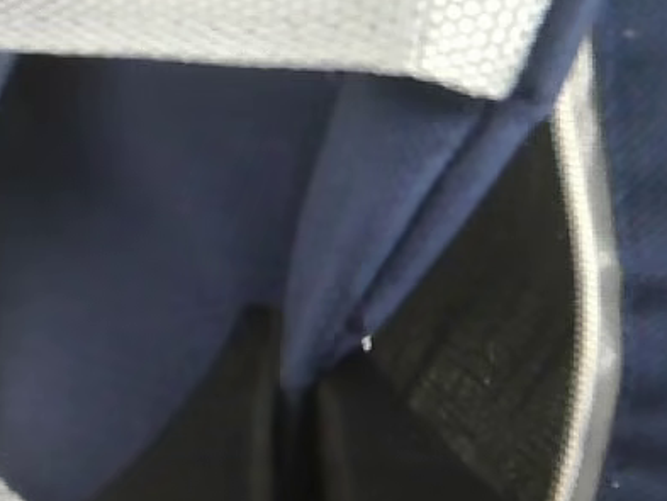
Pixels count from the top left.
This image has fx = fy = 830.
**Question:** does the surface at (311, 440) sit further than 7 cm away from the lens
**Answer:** Yep

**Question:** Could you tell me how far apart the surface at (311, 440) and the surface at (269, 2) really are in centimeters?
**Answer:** ~5.0 cm

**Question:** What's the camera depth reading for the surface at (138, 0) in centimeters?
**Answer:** ~9.9 cm

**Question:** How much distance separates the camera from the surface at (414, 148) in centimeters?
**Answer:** ~9.9 cm

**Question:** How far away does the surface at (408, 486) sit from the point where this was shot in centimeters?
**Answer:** ~7.7 cm

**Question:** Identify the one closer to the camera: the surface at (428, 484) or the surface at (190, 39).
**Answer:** The surface at (428, 484)

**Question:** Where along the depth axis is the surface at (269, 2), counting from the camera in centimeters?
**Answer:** ~9.6 cm

